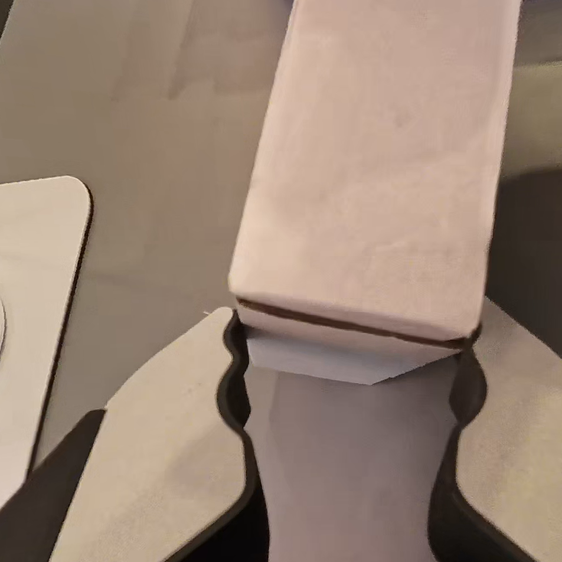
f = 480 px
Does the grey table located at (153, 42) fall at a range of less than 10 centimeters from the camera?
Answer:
no
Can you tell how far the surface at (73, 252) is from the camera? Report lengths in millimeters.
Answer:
around 315 millimeters
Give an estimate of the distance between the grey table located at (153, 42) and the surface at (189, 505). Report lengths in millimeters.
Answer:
around 344 millimeters
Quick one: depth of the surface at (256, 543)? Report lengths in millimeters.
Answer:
around 73 millimeters
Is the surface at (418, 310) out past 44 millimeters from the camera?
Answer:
yes
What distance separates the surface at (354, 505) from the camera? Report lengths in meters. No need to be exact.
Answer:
around 0.18 meters
